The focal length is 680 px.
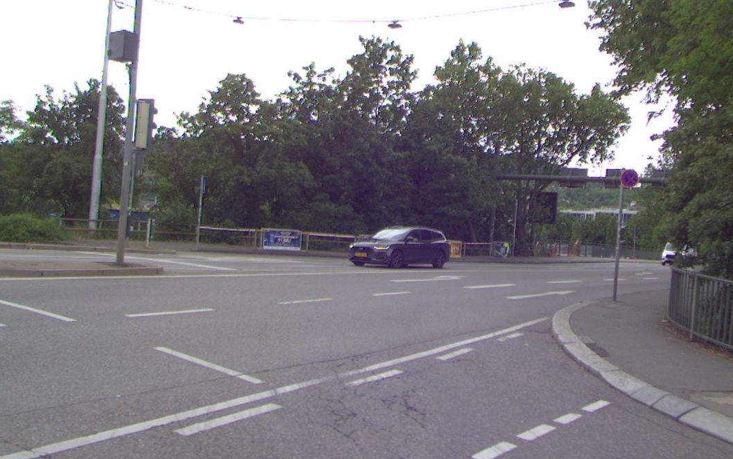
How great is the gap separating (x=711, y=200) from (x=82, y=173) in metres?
29.1

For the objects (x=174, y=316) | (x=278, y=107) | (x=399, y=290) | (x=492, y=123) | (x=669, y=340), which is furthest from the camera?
(x=492, y=123)

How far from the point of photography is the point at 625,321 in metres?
11.8

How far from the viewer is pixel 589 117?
4427 centimetres

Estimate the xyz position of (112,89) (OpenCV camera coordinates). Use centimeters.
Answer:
(-1280, -682, 3513)

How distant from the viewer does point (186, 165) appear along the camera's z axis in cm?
4046

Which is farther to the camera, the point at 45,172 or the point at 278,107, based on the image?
the point at 278,107

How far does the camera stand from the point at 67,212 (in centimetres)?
3526

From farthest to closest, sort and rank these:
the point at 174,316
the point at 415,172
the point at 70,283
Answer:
1. the point at 415,172
2. the point at 70,283
3. the point at 174,316

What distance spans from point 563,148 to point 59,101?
111 feet

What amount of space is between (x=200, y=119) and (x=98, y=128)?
16.5ft

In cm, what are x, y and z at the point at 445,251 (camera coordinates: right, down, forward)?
(299, 81, 2545)

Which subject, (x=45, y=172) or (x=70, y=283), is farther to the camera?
(x=45, y=172)

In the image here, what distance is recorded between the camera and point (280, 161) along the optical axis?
36382 mm

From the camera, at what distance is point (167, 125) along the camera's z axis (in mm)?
39817

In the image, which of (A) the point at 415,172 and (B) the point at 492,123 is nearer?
(B) the point at 492,123

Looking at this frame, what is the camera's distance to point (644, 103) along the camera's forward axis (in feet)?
43.7

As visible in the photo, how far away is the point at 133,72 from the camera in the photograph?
13.2 m

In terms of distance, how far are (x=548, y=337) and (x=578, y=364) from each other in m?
1.87

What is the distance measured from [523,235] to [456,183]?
10806 millimetres

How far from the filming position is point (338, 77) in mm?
43852

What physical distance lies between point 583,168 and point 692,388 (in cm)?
3902

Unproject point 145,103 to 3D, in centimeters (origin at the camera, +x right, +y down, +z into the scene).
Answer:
(-428, -236, 1343)
